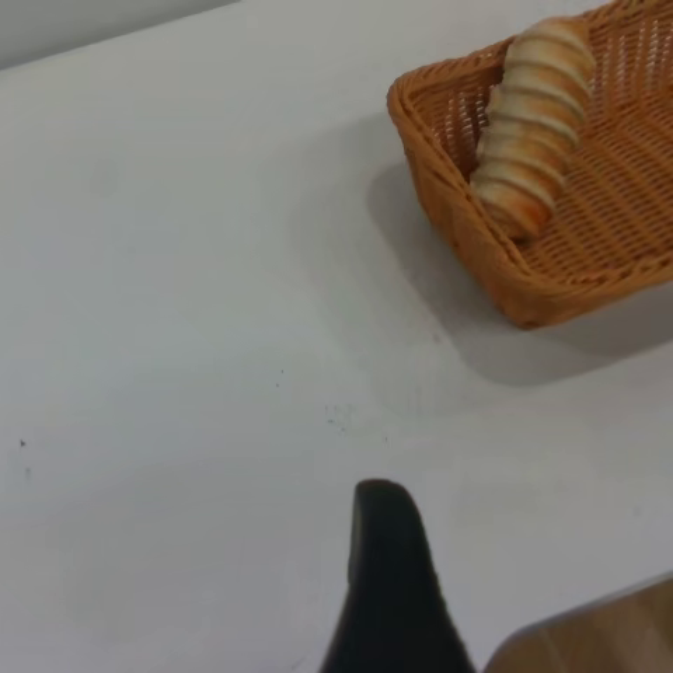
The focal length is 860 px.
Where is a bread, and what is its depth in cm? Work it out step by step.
Location: (533, 125)
Endpoints: (487, 115), (581, 138)
Apparent span = √((581 − 487)² + (138 − 115)²) = 97 px
Real span ≈ 6.1 cm
Distance from the camera = focal length × real span / apparent span = 860 × 6.1 / 97 = 54.1 cm
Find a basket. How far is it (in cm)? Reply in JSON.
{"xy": [435, 181], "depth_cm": 51.2}
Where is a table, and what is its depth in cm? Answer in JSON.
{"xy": [582, 609], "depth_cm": 45.9}
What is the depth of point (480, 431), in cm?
52.0
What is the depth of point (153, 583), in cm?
48.4
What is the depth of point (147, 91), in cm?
71.2
